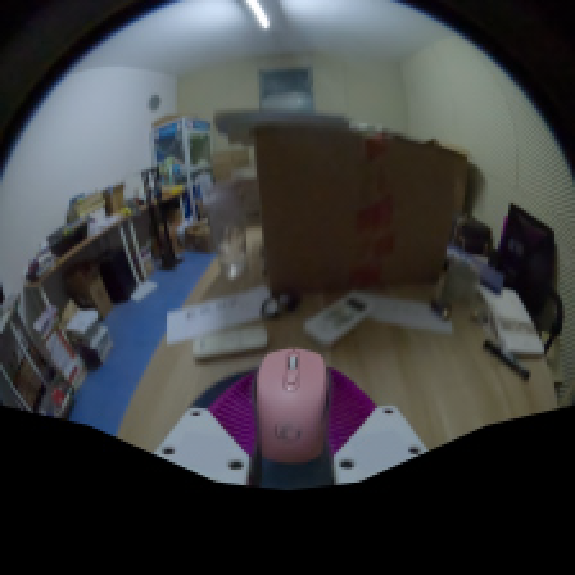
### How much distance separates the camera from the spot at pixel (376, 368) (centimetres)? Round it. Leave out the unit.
28

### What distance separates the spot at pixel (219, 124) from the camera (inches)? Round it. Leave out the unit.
12

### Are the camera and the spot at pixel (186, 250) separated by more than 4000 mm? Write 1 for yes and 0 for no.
0

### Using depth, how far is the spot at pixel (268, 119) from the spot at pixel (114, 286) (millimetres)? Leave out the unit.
2075

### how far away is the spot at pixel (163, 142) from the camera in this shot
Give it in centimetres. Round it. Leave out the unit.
239

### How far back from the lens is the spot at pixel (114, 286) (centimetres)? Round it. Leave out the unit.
162

